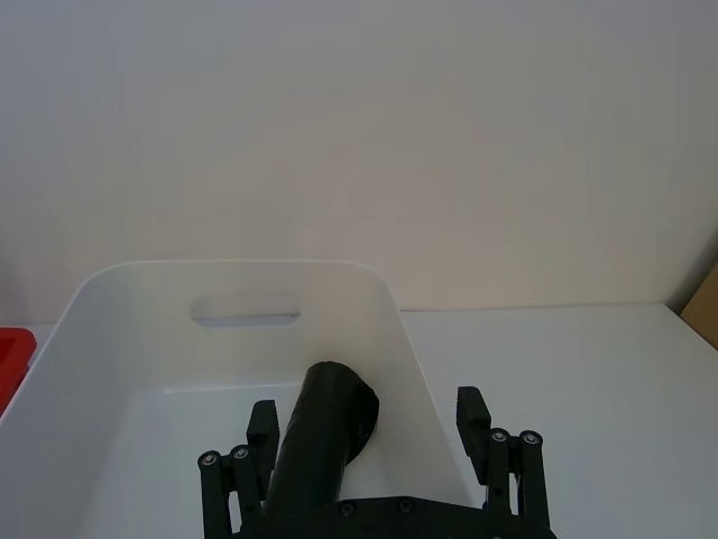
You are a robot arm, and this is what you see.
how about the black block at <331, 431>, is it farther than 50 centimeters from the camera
Nope.
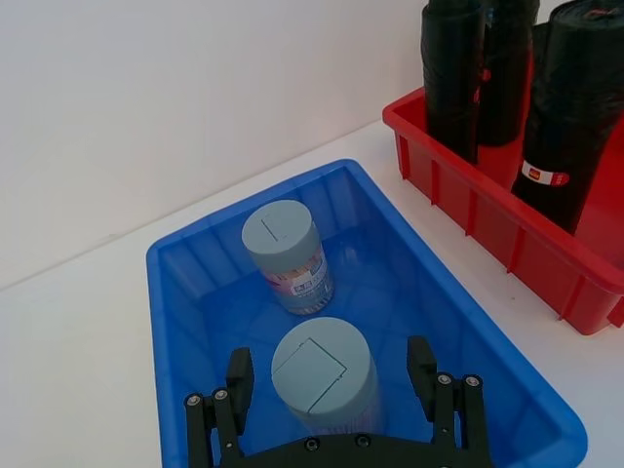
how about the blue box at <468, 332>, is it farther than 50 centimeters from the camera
Nope.
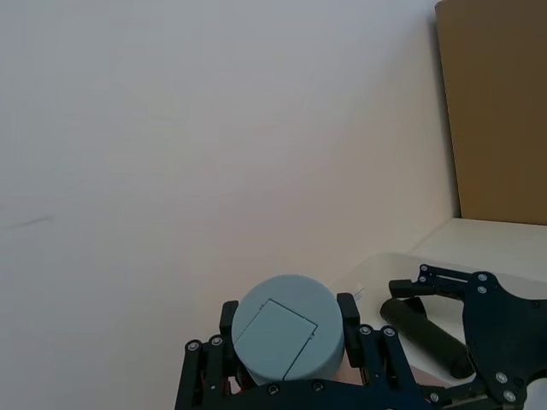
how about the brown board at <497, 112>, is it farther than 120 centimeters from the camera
Nope.
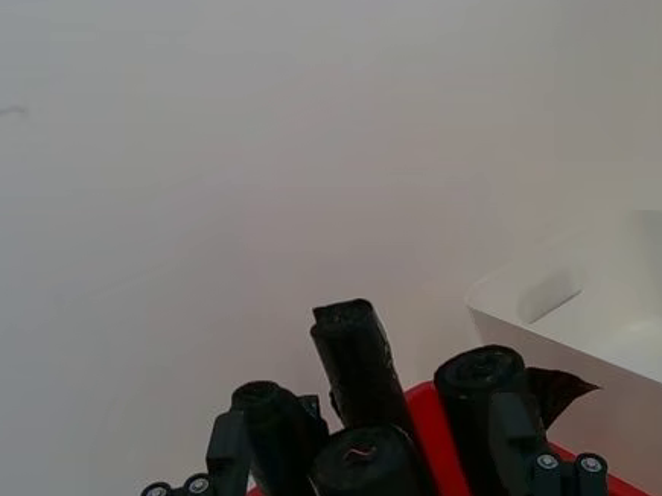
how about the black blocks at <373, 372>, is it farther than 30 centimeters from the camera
Yep.
